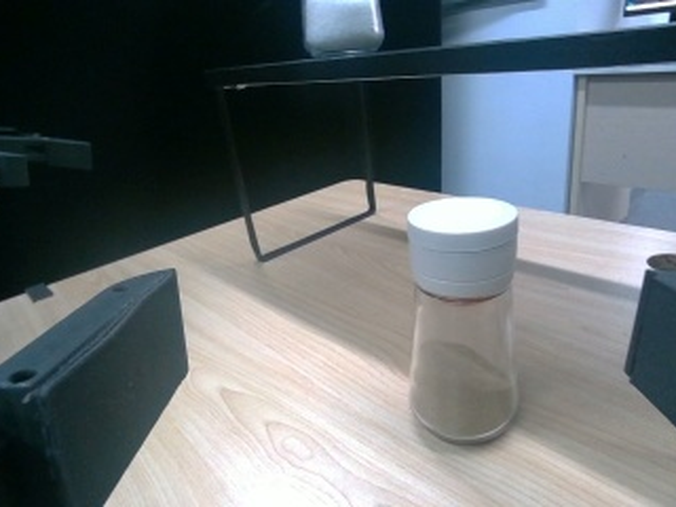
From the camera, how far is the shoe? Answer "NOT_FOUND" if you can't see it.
NOT_FOUND
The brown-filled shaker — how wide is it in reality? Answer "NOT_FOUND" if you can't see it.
62mm
